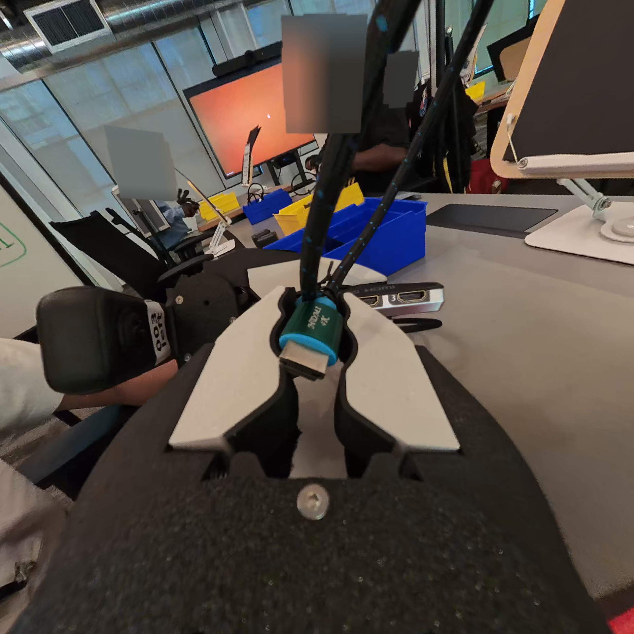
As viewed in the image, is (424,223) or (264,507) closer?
(264,507)

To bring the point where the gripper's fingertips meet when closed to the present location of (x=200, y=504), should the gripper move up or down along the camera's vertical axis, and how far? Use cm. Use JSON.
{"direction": "down", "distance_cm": 4.5}

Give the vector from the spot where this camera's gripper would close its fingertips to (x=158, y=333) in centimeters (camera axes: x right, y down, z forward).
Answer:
(-9.7, 2.1, 2.1)

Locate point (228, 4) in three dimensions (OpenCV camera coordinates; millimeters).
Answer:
(-1162, -4085, 3473)

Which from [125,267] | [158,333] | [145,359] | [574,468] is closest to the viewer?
[145,359]

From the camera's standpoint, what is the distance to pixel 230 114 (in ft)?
10.61

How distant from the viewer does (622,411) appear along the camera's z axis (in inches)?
8.48

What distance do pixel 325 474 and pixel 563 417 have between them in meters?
0.21

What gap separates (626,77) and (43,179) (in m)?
5.83

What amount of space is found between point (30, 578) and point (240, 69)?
166.47 inches

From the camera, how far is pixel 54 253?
536mm

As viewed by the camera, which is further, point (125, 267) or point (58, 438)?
point (125, 267)

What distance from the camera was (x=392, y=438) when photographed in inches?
2.51

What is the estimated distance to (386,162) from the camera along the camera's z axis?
1.14 meters

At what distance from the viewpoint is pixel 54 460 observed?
0.40m

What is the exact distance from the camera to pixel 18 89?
11.372 ft

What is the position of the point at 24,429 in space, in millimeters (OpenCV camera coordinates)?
(-361, 139, 329)

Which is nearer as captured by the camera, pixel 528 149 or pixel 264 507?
pixel 264 507

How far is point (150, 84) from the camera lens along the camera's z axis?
3887 mm

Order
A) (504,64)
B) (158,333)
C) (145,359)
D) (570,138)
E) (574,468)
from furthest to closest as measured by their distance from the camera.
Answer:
(504,64) > (570,138) > (574,468) > (158,333) > (145,359)

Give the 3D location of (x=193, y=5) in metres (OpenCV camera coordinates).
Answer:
(-1.505, -3.785, 3.228)

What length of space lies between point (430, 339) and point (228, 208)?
202.1 cm

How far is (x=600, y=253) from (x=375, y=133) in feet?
3.48

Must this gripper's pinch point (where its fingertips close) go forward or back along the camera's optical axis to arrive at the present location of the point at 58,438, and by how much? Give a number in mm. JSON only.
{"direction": "forward", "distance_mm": 301}

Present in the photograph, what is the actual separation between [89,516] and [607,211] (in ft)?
2.16

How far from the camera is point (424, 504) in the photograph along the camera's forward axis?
0.160ft

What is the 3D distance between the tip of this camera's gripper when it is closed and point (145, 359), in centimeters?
9.5
